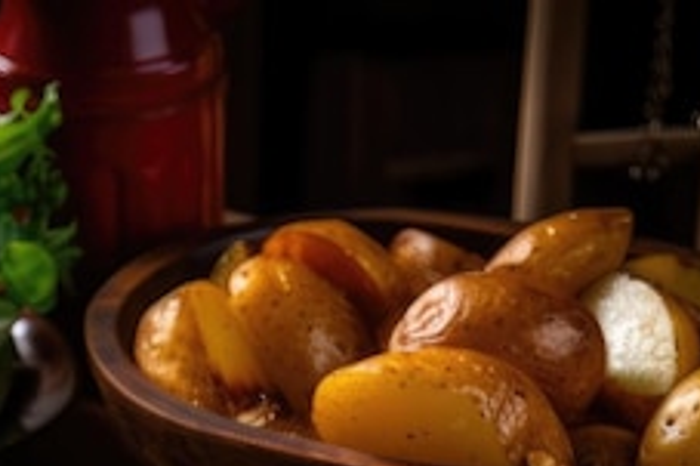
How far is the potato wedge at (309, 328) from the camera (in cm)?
104.2
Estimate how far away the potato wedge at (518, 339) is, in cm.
101.0
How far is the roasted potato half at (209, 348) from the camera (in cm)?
104.8
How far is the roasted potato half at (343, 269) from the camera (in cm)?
107.3
